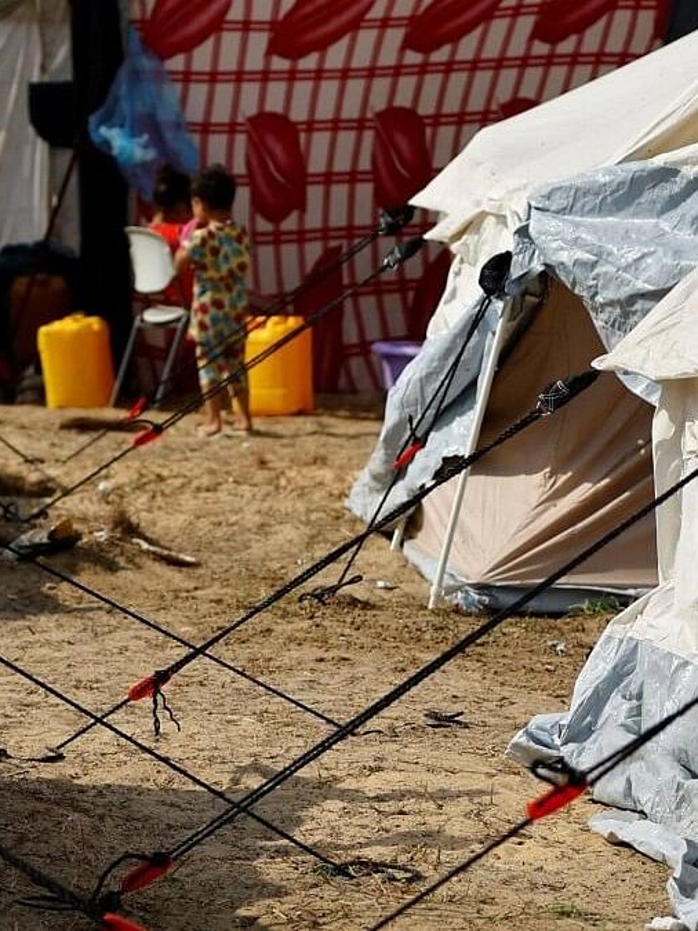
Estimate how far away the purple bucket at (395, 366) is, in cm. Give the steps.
Edges: (389, 339), (389, 391)
True size ≈ 24.6 cm
Size in pixels = 391 − 339 = 52 px
Focal length ≈ 1950 px
Distance from the camera = focal length × true size ÷ size in pixels = 1950 × 24.6 ÷ 52 = 922.5 cm
